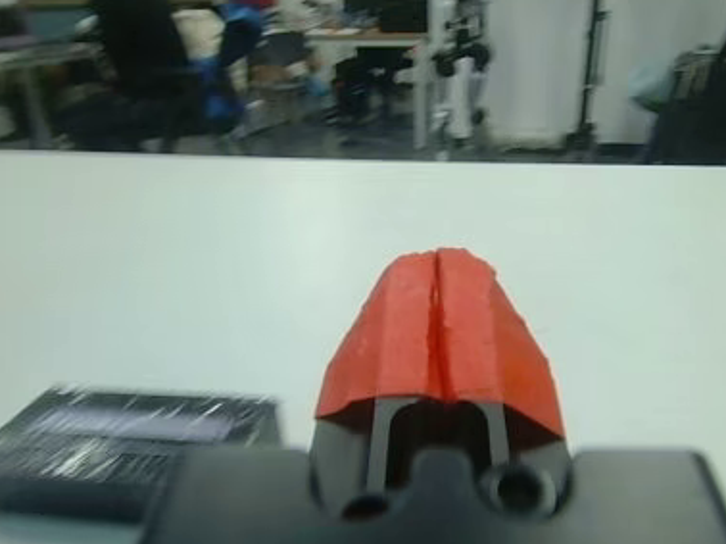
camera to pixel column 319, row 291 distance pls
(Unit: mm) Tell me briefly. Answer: Its depth is about 415 mm.
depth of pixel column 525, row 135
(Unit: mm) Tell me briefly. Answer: Depth: 3407 mm.
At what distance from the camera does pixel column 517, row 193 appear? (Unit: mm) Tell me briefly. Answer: Depth: 589 mm.
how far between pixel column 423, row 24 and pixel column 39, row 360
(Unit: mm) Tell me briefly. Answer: The distance is about 3728 mm.
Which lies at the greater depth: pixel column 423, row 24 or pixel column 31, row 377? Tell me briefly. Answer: Probably pixel column 423, row 24.
